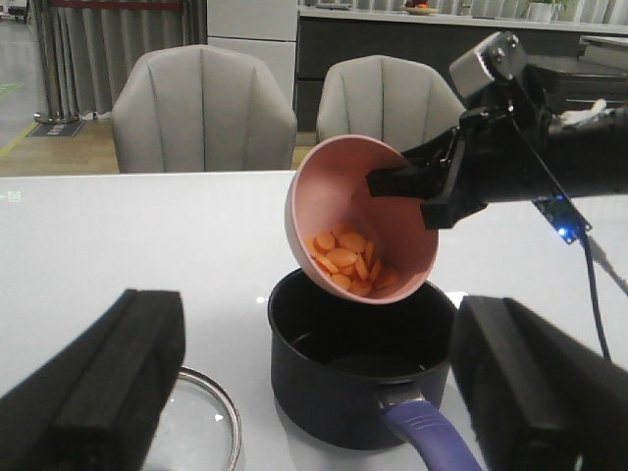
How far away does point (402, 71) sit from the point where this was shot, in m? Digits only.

1.460

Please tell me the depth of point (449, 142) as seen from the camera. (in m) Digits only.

0.380

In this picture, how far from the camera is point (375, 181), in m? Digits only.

0.407

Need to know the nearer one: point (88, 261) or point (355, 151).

point (355, 151)

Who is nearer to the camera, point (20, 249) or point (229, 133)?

point (20, 249)

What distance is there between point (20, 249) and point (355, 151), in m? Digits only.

0.501

